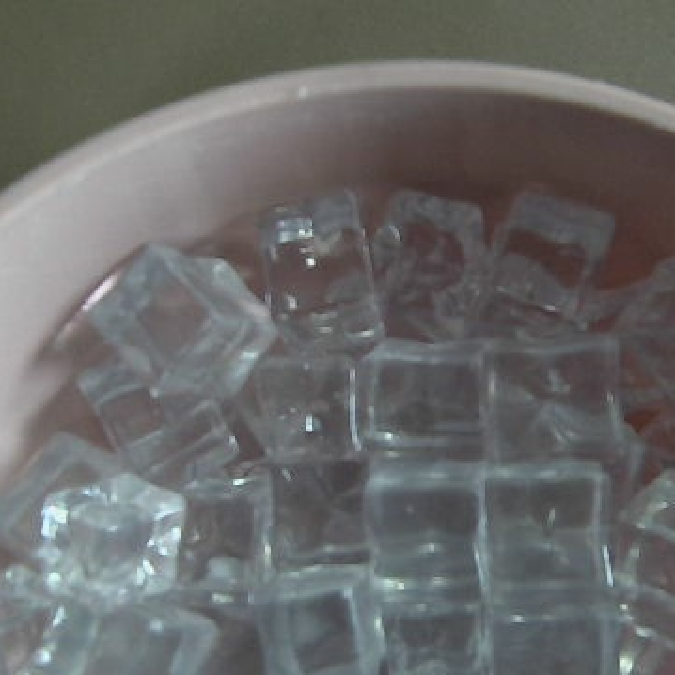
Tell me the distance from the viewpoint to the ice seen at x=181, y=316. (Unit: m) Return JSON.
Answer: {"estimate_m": 0.159}
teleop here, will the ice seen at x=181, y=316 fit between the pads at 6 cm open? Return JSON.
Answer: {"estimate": true}
